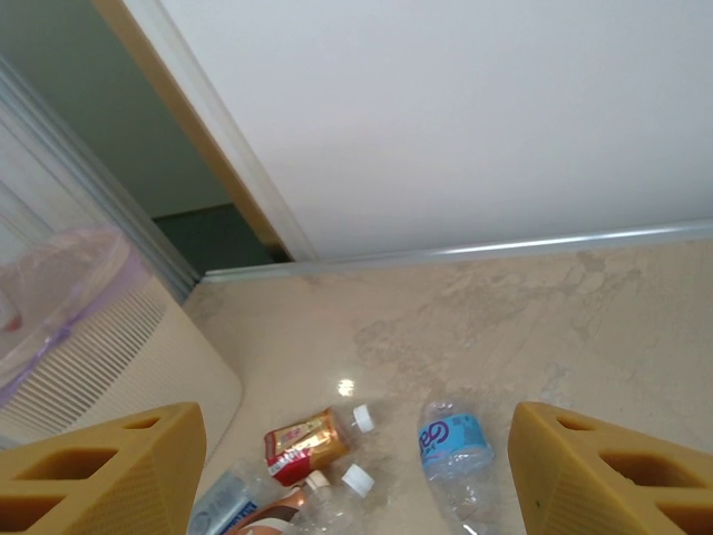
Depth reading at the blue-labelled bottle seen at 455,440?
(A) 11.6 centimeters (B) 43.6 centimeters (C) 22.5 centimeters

(B)

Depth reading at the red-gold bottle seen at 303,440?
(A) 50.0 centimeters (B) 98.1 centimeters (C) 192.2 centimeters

(A)

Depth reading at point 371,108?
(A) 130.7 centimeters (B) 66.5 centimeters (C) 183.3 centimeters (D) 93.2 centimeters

(B)

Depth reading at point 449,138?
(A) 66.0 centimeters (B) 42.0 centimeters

(A)

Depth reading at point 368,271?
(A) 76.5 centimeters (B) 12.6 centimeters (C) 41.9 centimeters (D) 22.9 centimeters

(A)

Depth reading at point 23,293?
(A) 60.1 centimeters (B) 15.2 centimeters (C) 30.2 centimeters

(A)

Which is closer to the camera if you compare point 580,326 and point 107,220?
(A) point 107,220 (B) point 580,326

(B)

